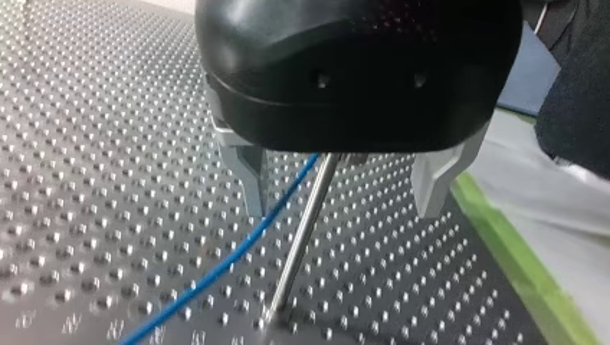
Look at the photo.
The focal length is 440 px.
### Give me the range from the camera to the spot at (522, 125). Give it in centimetres. No need to be exact. Spell it out.
eighty-three centimetres

### Compute the norm of the vector from the spot at (522, 125) to the spot at (207, 270). Give it in centimetres. No need to be exact. Spell it out.
seventy-five centimetres

### Report the point-to-point distance between the spot at (561, 157) and the spot at (592, 270). Give it in centimetres. No need to be exact. Spell it out.
forty-one centimetres

### In this image, which is closer: the spot at (592, 270) or the spot at (66, 180)?
the spot at (66, 180)

### Report the depth value at the spot at (49, 115). Give it in centimetres. No need to be exact. Spell it out.
thirty-six centimetres

### Going by depth from the camera, is the spot at (207, 270) the nearer one relative to the spot at (189, 178)?
yes

